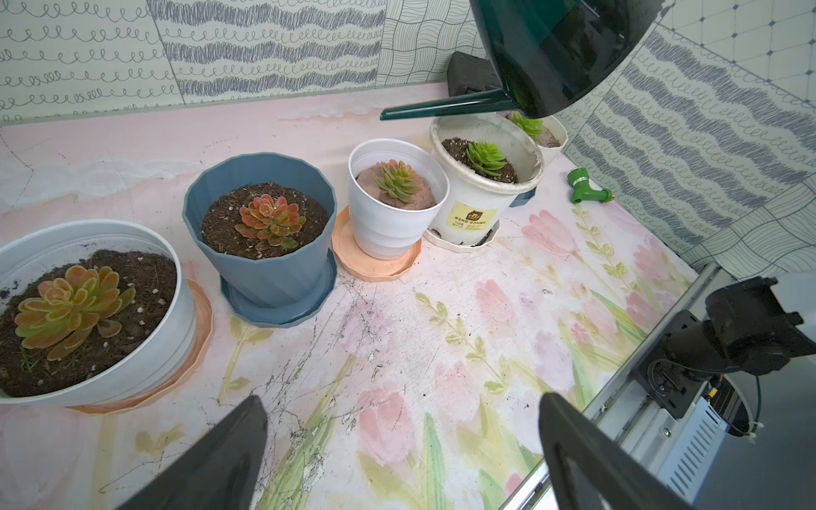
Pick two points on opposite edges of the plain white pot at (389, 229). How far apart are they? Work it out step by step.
Physical size ≈ 14.9 cm
Edge pixels: (398, 140), (400, 255)
Size in the image = sqrt((400 - 398)^2 + (255 - 140)^2) = 115 px
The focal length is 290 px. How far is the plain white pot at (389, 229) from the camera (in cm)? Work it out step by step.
Depth = focal length * physical size / size in the image = 290 * 14.9 / 115 = 37.6 cm
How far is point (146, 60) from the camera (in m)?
0.465
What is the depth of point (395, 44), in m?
0.679
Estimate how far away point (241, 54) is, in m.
0.529
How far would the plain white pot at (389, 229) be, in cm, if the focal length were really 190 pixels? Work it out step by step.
Depth = focal length * physical size / size in the image = 190 * 14.9 / 115 = 24.6 cm
